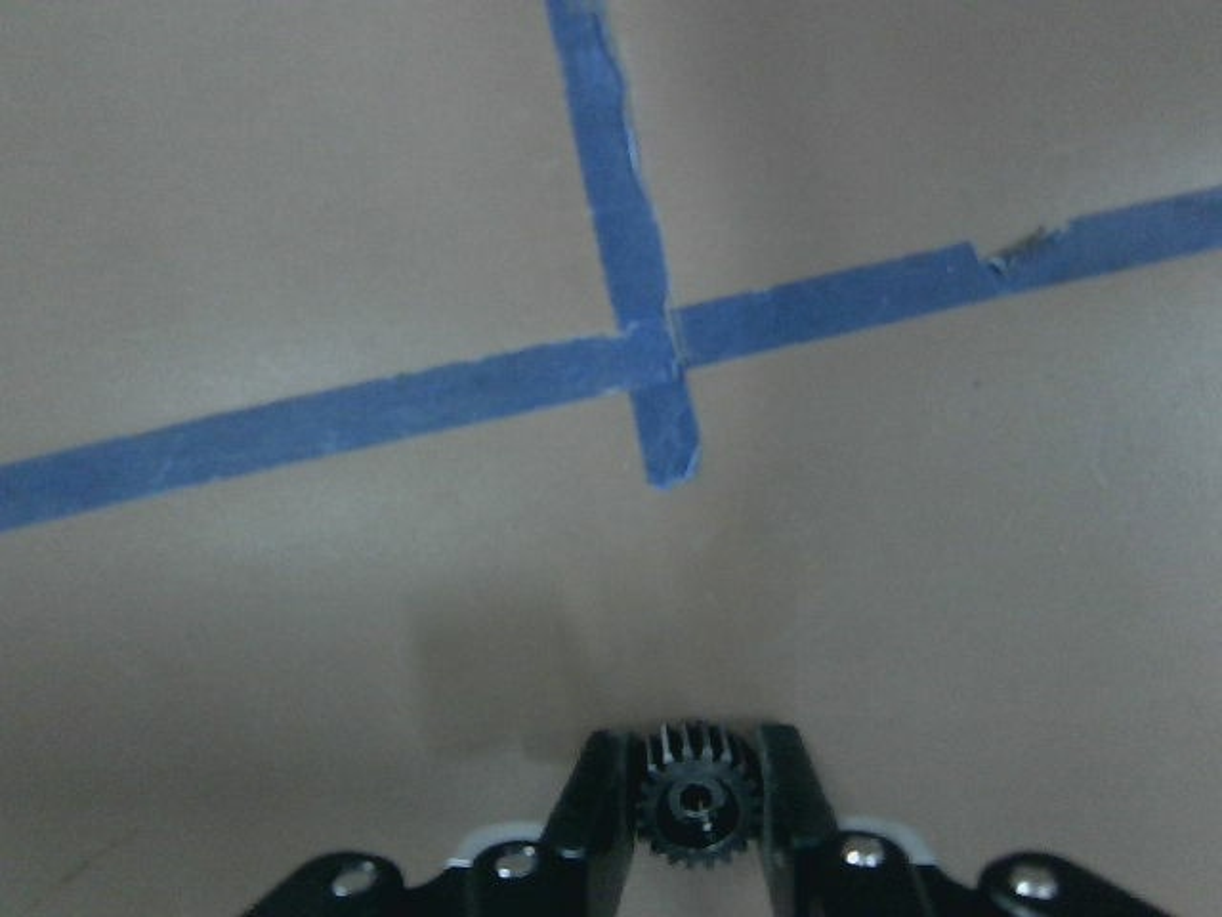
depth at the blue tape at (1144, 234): 14.6 centimetres
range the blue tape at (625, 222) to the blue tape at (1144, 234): 8.6 centimetres
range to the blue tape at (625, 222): 13.8 centimetres
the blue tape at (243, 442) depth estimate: 13.9 centimetres
